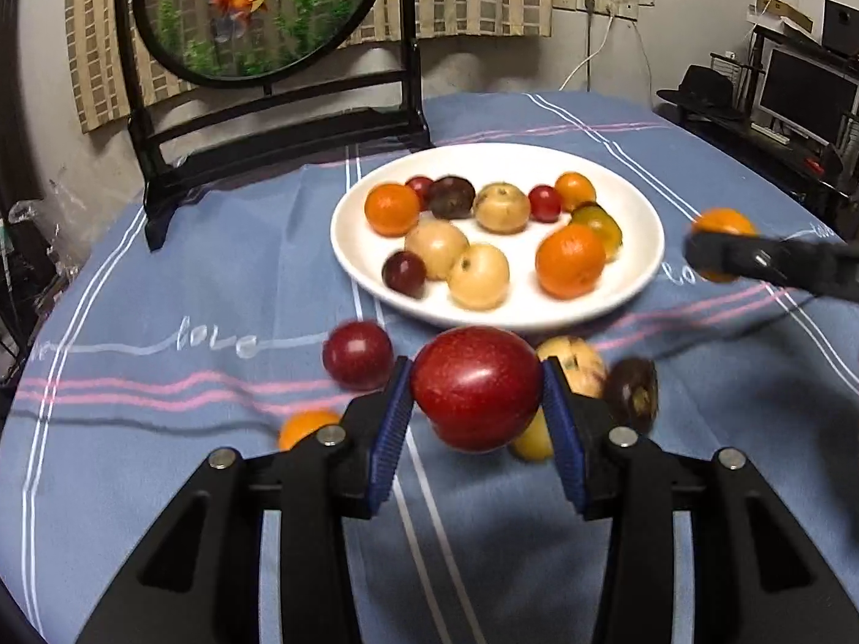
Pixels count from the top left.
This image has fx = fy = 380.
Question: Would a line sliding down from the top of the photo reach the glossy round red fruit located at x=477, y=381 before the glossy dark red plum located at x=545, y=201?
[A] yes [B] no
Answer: B

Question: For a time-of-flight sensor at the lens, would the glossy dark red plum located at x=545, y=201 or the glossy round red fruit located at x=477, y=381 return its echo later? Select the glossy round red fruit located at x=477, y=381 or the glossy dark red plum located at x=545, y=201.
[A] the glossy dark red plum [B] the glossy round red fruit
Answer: A

